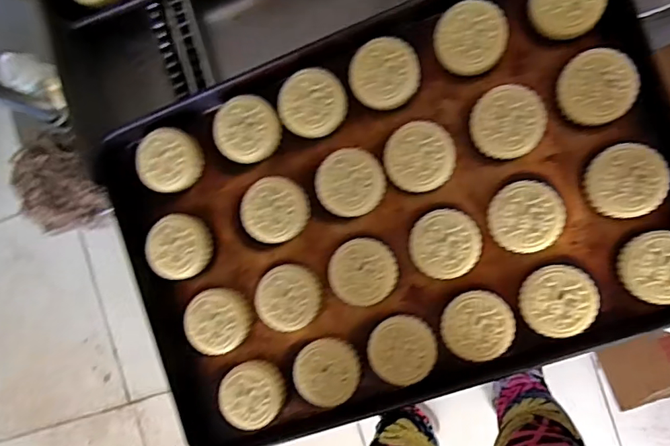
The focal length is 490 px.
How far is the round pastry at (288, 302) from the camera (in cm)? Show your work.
Opposite edges: (287, 264), (287, 332)
Real size ≈ 7.6 cm
Size in pixels = 332 − 264 = 68 px
Distance = focal length × real size / size in pixels = 490 × 7.6 / 68 = 54.8 cm
